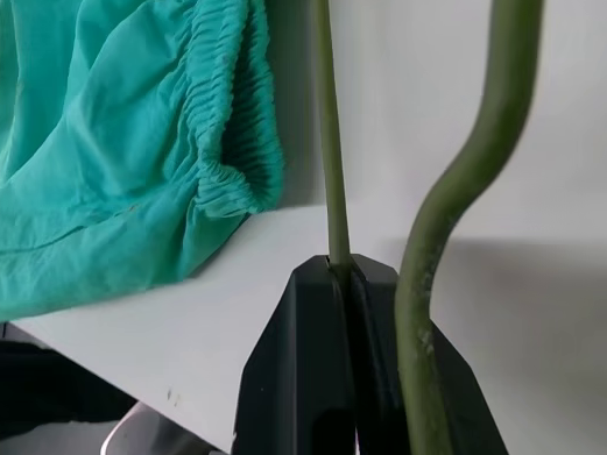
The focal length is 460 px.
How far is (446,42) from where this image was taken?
11.3cm

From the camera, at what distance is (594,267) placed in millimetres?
92

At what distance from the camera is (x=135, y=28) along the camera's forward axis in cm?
14.6

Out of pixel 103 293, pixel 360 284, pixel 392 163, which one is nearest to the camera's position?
pixel 360 284

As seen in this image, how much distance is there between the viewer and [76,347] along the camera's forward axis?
8.19 inches

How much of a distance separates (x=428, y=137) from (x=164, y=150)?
8.2 centimetres

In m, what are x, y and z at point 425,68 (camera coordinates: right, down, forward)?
(0.031, -0.040, 0.116)

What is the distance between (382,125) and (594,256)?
0.188ft

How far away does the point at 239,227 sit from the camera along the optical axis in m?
0.146

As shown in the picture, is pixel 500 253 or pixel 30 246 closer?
pixel 500 253

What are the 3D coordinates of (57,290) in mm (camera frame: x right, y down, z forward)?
(-103, 26, 188)

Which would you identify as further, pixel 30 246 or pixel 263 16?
pixel 30 246

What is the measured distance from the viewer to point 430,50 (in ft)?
0.378

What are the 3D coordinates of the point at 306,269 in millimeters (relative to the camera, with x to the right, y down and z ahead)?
(1, 7, 82)

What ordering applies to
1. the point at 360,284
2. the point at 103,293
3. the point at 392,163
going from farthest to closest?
the point at 103,293
the point at 392,163
the point at 360,284

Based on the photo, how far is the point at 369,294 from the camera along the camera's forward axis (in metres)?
0.072

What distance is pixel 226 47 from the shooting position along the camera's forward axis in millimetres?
124

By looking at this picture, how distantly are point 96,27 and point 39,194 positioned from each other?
7.9 centimetres

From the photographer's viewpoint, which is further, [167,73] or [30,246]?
[30,246]

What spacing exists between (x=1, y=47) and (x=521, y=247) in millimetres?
314

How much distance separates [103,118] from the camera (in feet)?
0.519
